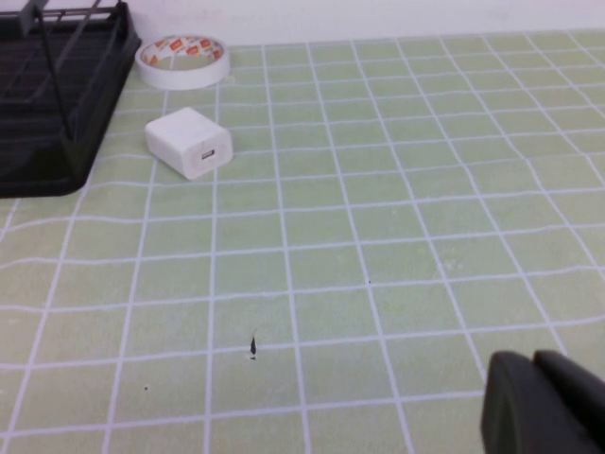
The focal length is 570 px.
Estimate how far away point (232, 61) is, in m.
0.593
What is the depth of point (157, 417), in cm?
28.5
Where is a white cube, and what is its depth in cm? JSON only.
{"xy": [187, 141], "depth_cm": 42.6}
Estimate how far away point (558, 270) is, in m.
0.360
